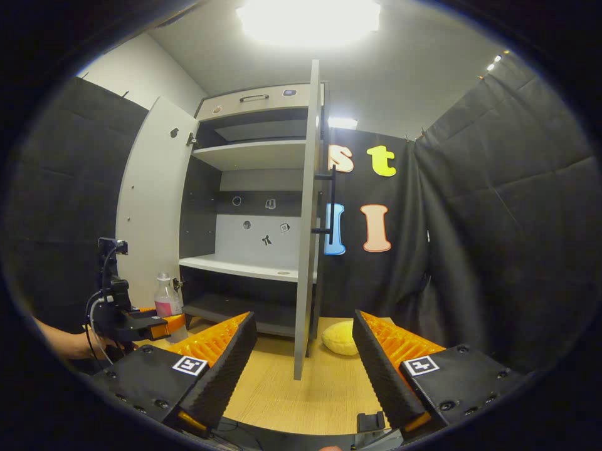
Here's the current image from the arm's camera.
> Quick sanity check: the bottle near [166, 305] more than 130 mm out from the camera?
yes
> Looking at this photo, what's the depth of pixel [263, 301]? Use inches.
approx. 35.6 in
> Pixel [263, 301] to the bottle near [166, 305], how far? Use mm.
approx. 681 mm
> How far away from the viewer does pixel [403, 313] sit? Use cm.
approx. 99.5 cm
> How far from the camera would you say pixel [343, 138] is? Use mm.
approx. 1166 mm
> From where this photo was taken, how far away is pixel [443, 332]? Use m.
approx. 0.669 m
